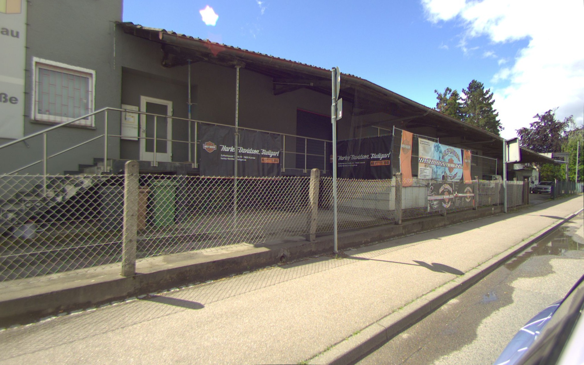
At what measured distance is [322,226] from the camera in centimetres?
748

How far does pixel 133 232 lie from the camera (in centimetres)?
630

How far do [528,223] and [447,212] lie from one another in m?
2.56

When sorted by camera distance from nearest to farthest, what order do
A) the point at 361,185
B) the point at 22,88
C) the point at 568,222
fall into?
the point at 22,88, the point at 361,185, the point at 568,222

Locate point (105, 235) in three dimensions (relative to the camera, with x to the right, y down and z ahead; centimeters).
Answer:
(-359, 106, 592)

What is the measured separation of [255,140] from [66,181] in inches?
183

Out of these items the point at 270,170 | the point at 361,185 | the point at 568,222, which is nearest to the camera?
the point at 270,170

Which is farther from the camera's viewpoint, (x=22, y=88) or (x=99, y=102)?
(x=99, y=102)

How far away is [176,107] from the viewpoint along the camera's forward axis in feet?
31.4

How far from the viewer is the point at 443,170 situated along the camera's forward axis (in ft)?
38.9

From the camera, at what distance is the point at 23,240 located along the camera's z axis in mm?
5324

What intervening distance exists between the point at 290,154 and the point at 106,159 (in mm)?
6717

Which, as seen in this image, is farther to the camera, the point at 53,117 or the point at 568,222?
the point at 568,222

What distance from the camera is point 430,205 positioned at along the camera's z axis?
27.9 feet

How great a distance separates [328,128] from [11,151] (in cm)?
1112

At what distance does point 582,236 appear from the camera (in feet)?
28.0

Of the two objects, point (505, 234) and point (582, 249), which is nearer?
point (582, 249)

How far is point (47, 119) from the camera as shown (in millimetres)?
7118

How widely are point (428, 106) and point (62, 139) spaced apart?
12.0 meters

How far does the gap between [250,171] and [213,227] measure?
2279 mm

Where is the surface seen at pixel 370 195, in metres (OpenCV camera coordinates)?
(2.73, 0.52, 9.94)

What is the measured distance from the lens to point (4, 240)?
535 centimetres

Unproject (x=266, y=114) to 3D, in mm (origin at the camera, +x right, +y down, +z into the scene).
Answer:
(-814, -2339, 11327)
